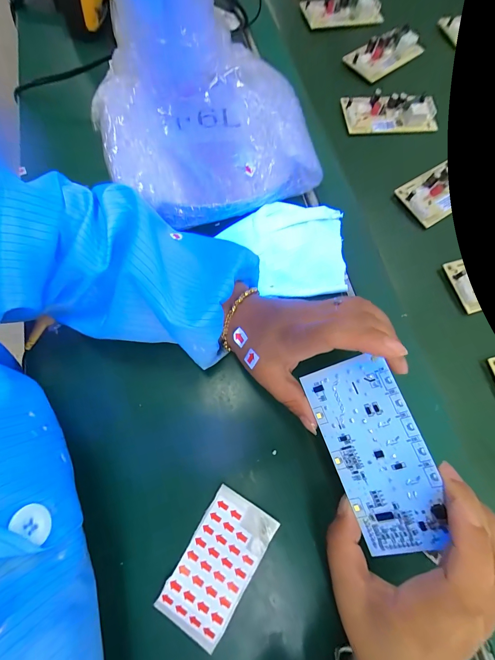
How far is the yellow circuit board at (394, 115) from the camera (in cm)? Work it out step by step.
Endpoints: (342, 113), (436, 110)
Physical span: about 11.8 cm
Span in pixels = sqrt((436 - 342)^2 + (113 - 110)^2) = 94 px
Focal length: about 290 px
Depth = focal length * physical span / span in pixels = 290 * 11.8 / 94 = 36.4 cm
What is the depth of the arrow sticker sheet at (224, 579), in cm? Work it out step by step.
Endpoints: (255, 505), (182, 631)
Physical span: about 10.8 cm
Span in pixels = sqrt((255 - 182)^2 + (631 - 505)^2) = 146 px
Depth = focal length * physical span / span in pixels = 290 * 10.8 / 146 = 21.5 cm
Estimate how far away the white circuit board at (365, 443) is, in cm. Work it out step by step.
Endpoints: (344, 360), (424, 552)
Physical span: about 13.0 cm
Span in pixels = sqrt((424 - 344)^2 + (552 - 360)^2) = 208 px
Depth = focal length * physical span / span in pixels = 290 * 13.0 / 208 = 18.1 cm
